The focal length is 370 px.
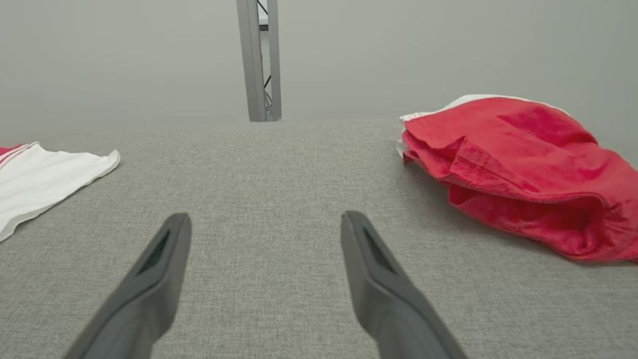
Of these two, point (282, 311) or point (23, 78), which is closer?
point (282, 311)

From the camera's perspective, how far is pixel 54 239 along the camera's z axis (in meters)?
0.239

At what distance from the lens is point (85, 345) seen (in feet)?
0.194

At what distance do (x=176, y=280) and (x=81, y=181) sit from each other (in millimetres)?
280

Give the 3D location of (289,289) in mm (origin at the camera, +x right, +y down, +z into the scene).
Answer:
(-17, 64, 213)

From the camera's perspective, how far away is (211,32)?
2.172 ft

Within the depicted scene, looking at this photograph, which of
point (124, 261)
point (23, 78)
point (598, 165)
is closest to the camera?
point (124, 261)

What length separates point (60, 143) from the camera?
0.398 m

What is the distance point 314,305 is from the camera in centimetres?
20.5

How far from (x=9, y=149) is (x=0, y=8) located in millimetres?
463

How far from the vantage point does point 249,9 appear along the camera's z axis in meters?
0.651

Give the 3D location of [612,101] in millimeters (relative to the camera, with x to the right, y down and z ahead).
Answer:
(544, -145, 772)

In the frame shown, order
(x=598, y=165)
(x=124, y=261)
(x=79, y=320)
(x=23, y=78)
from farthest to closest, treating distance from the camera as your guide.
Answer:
(x=23, y=78) > (x=598, y=165) > (x=124, y=261) > (x=79, y=320)

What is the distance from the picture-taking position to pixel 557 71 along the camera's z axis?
29.06 inches

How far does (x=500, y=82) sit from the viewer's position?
745 mm

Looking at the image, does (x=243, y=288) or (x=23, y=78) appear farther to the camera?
(x=23, y=78)

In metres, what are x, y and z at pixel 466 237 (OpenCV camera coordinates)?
(0.095, 0.038, 0.260)

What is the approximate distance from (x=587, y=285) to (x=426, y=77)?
563mm

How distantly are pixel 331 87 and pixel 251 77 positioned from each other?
156mm

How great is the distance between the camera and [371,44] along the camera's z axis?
0.701 metres

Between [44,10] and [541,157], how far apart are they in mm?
787

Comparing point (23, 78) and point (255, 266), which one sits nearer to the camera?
point (255, 266)

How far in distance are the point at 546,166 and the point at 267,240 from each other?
193mm
